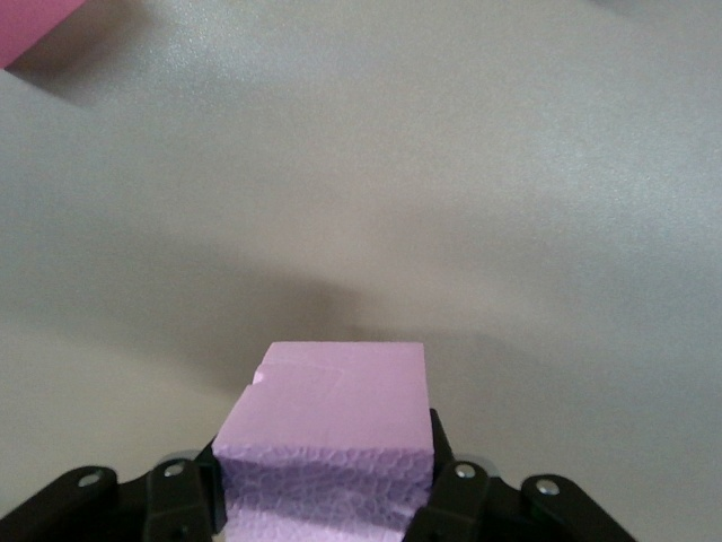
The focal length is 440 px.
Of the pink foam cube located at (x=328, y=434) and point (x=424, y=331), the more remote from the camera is point (x=424, y=331).
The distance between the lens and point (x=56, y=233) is two hundred eighteen millimetres.
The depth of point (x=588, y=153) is one hundred ninety-three millimetres.
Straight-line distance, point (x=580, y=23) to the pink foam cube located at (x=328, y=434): one hundred eighty-seven millimetres.
